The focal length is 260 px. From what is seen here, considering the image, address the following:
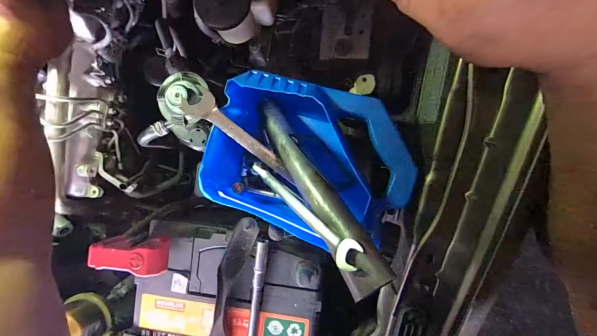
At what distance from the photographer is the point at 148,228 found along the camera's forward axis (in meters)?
0.377

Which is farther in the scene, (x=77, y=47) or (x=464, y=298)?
(x=77, y=47)

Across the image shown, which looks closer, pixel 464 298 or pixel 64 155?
pixel 464 298

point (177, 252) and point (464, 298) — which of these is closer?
point (464, 298)

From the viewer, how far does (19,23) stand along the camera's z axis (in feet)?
0.851

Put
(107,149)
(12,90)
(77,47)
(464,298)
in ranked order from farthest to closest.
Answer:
1. (107,149)
2. (77,47)
3. (12,90)
4. (464,298)

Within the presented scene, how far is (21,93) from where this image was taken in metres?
0.258

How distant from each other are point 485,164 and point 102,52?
21.48 inches

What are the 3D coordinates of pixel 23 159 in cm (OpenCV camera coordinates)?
(-25.0, -0.7, 23.5)

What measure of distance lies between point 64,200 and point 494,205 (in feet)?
1.900

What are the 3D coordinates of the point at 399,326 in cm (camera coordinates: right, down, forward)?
(10.7, 16.9, 27.5)

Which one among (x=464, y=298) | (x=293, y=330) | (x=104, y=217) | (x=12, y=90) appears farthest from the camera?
(x=104, y=217)

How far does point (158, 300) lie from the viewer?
351 mm

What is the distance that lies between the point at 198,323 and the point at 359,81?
38.5cm

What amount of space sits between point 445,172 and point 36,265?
1.148 ft

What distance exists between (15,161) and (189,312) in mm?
255

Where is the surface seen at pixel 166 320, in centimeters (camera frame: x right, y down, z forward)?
(-17.8, 20.4, 34.8)

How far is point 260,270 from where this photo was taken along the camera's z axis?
1.074ft

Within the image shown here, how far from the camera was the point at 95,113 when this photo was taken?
415 mm

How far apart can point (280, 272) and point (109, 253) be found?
21.3 cm

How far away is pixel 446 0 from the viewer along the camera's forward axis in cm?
13.4

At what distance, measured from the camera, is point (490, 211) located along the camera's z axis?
0.204 m

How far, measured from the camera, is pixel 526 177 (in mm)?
176
